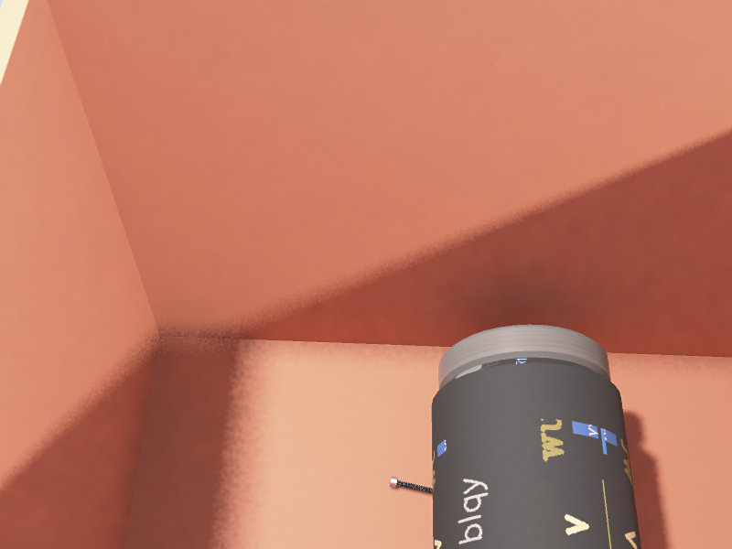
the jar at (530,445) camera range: 33.7 centimeters.
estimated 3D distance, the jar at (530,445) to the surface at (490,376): 3.3 centimeters.
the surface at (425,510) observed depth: 40.3 centimeters.
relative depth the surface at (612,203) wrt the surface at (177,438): -7.0 centimeters.
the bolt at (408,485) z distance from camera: 40.5 centimeters.
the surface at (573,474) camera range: 33.1 centimeters.
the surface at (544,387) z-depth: 34.9 centimeters.
